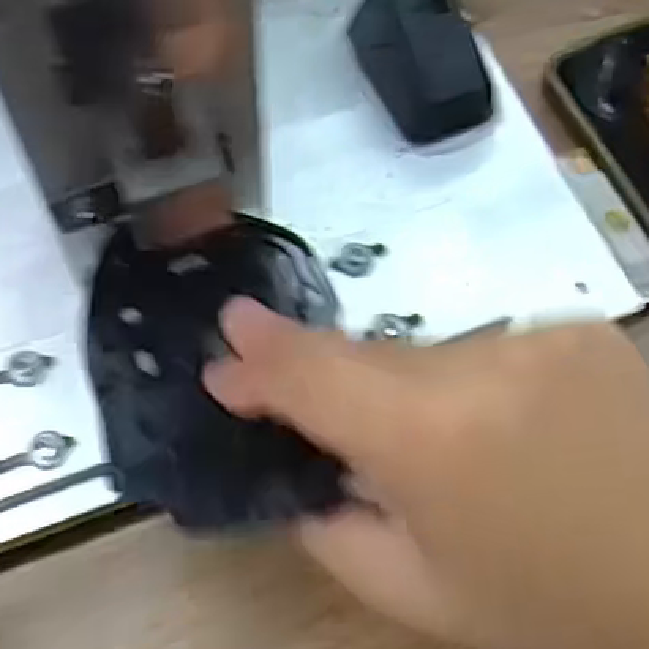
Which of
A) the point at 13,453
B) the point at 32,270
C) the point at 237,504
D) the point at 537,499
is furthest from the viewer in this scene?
the point at 32,270

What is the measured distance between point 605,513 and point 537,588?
0.023 meters

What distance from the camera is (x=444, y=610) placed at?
9.40 inches

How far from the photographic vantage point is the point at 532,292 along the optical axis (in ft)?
1.181

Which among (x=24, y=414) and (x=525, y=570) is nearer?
(x=525, y=570)

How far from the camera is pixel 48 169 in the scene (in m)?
0.273

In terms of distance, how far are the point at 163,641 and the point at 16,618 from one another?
1.95 inches

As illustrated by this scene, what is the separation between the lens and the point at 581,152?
0.411m

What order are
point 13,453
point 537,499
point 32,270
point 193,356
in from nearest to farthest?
point 537,499 < point 193,356 < point 13,453 < point 32,270

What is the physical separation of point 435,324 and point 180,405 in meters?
0.105

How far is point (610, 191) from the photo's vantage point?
39.1 centimetres

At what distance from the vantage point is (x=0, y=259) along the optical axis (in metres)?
0.367

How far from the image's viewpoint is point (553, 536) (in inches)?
8.63

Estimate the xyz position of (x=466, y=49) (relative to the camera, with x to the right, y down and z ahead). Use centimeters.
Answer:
(5.6, -10.7, 37.8)

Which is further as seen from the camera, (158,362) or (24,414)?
(24,414)

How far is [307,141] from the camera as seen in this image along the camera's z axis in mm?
386

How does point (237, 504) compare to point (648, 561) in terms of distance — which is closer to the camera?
point (648, 561)

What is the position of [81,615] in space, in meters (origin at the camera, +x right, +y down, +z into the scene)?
(-0.081, 0.097, 0.333)

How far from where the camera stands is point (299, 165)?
373 millimetres

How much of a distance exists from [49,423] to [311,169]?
5.31 inches

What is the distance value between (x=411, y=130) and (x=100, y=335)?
0.518ft

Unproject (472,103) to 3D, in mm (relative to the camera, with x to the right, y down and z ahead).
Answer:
(58, -87, 381)

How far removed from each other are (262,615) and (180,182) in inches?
6.36
